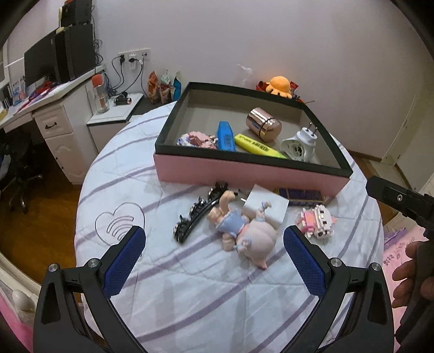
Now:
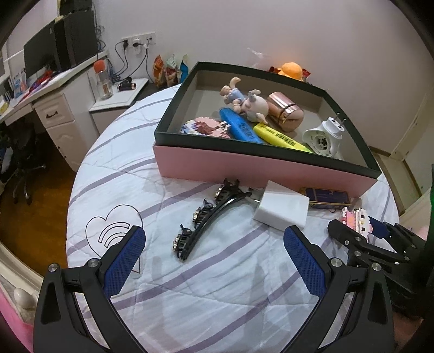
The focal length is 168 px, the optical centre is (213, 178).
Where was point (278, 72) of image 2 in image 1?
[267, 86]
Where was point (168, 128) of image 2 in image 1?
[165, 140]
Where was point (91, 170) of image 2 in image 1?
[99, 176]
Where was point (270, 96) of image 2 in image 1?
[252, 112]
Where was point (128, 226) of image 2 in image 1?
[132, 219]
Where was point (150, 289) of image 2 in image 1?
[149, 269]
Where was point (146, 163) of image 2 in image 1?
[146, 170]
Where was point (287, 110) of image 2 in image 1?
[266, 123]
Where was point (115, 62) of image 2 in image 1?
[111, 76]
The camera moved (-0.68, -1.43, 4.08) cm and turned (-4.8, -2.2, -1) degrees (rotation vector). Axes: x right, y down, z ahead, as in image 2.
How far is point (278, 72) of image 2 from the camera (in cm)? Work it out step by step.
Same point in image 1: (267, 86)
Lens distortion: too large to triangulate
Depth: about 87.1 cm
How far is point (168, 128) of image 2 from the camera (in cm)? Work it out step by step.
Same point in image 1: (165, 140)
Lens distortion: small
Without the rotation = (165, 140) rotated by (4.8, 2.2, 1) degrees = (172, 125)
Shift in x = 172 - 168 = 4 px, too small to triangulate
Depth: about 16.5 cm
